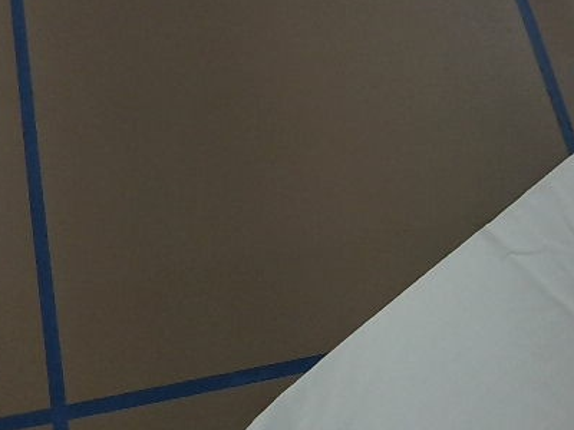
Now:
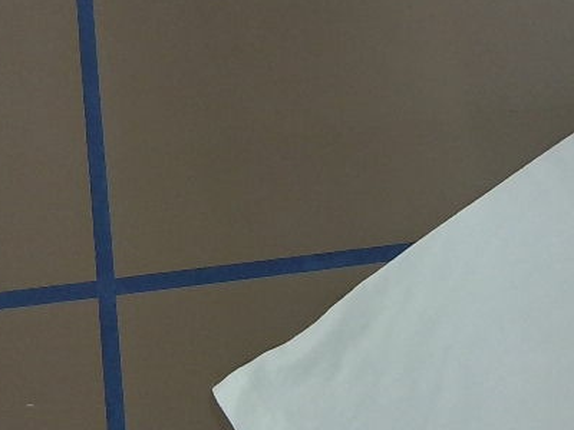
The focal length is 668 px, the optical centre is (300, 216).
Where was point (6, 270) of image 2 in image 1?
out of view
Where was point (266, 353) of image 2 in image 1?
out of view
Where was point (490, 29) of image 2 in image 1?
[383, 161]
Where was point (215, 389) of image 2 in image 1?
out of view
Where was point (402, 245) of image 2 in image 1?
[316, 358]
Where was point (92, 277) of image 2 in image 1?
[46, 405]
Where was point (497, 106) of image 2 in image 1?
[392, 228]
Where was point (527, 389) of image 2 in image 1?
out of view
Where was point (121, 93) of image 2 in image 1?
[67, 241]
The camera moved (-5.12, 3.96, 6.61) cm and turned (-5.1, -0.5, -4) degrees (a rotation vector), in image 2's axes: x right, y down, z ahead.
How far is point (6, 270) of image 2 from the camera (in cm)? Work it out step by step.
Match in image 1: out of view, so can't triangulate
Depth ~ 38.3 cm
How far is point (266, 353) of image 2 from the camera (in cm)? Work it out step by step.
Match in image 1: out of view, so can't triangulate
Depth ~ 38.0 cm
